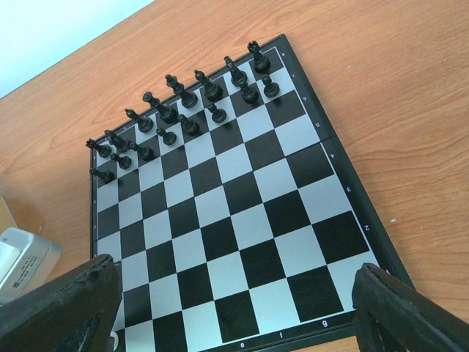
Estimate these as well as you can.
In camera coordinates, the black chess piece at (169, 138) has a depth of 31.1 cm.
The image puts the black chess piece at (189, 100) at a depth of 31.9 cm.
